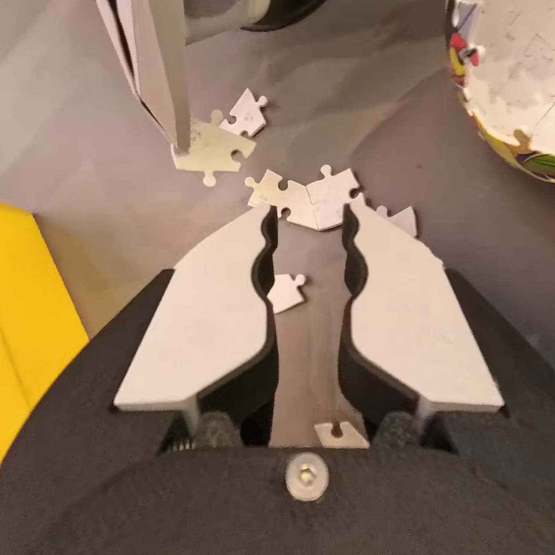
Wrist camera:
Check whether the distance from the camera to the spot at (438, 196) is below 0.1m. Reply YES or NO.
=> NO
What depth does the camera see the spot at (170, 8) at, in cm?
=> 10.8cm
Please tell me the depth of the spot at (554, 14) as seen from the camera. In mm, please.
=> 131mm
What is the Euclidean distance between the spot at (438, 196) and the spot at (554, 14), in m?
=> 0.095m
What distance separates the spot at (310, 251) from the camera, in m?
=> 0.182m
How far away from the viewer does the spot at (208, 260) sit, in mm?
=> 98mm
